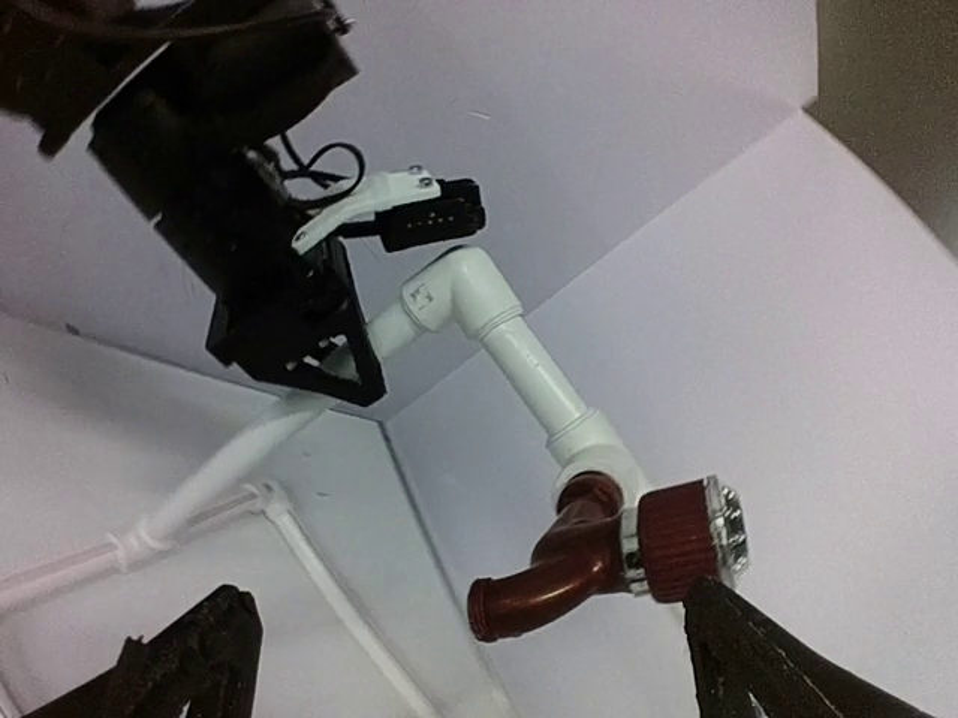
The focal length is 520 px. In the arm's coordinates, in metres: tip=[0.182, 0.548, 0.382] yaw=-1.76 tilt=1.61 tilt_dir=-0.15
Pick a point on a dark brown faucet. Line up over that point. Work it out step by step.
Dark brown faucet: pixel (574, 575)
Spot straight below the gripper: below the image
Offset right in the image: about 0.055 m
Offset up in the image: about 0.051 m
Image right, in the arm's axes = (cos(yaw), sin(yaw)) = (cos(-1.76), sin(-1.76)) = (-0.188, -0.982)
Image up, in the arm's axes = (-sin(yaw), cos(yaw)) = (0.982, -0.188)
Move = offset right * image right + offset up * image up = 0.055 * (-0.188, -0.982) + 0.051 * (0.982, -0.188) = (0.040, -0.064) m
Goal = tip + move = (0.182, 0.548) + (0.040, -0.064) = (0.222, 0.484) m
Length of the move = sqrt(0.040^2 + (-0.064)^2) = 0.075 m
Lined up already (within 0.02 m)? 0.075 >= 0.02, so no
